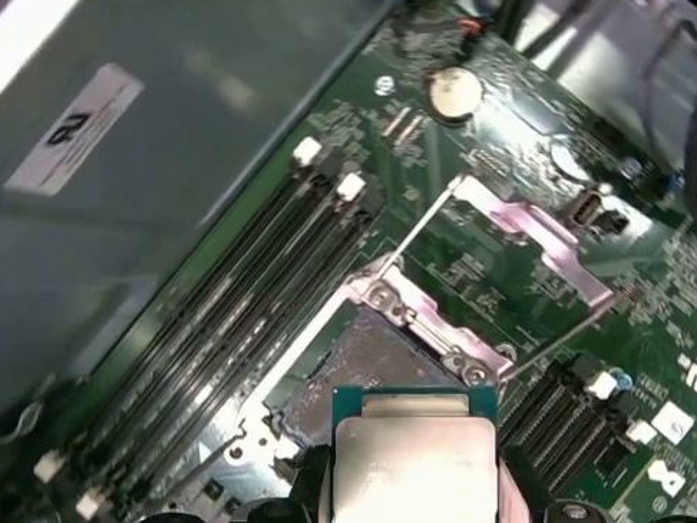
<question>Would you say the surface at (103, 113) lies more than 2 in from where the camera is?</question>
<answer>yes</answer>
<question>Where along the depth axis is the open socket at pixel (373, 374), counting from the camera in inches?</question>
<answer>The distance between the lens and the open socket at pixel (373, 374) is 8.6 in.</answer>
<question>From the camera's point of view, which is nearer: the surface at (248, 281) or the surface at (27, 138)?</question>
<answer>Checking the surface at (248, 281) against the surface at (27, 138), the one with less depth is the surface at (27, 138).</answer>
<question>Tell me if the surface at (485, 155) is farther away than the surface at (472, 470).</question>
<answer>yes</answer>
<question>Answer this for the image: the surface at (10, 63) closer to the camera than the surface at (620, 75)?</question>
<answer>yes</answer>
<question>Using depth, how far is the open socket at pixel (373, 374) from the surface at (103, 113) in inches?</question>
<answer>The surface at (103, 113) lies at a distance from the open socket at pixel (373, 374) of about 5.4 in.</answer>
